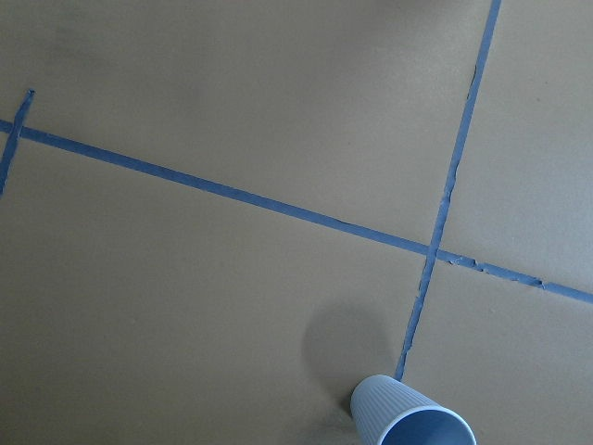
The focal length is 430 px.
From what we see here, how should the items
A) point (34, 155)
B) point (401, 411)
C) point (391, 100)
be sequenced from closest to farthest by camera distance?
point (401, 411) < point (34, 155) < point (391, 100)

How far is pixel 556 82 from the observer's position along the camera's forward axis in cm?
45.8

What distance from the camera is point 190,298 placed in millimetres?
397

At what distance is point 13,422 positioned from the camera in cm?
37.2

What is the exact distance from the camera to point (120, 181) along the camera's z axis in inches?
15.23

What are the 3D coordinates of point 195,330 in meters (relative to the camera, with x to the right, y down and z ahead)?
(-0.093, 0.097, 0.398)

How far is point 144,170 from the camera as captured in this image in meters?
0.39

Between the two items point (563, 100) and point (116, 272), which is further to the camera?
point (563, 100)

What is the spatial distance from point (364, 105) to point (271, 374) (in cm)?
27.5

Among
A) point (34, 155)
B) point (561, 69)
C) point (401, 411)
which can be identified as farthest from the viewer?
point (561, 69)

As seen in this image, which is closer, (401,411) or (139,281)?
(401,411)

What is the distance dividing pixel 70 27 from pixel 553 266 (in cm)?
52.7

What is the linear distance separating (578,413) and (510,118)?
12.86 inches

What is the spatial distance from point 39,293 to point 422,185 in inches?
14.53

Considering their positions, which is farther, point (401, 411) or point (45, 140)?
point (45, 140)

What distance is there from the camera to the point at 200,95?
1.306 ft

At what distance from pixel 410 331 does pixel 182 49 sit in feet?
1.14

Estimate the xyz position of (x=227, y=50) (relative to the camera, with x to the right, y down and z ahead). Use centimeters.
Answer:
(-6.5, -16.3, 40.2)

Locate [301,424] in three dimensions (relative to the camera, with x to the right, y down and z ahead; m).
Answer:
(0.004, 0.191, 0.414)

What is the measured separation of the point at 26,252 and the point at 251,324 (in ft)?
0.68

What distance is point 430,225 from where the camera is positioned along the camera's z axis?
0.43m

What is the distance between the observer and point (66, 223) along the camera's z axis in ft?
1.25

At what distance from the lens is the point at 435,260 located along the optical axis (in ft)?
1.43
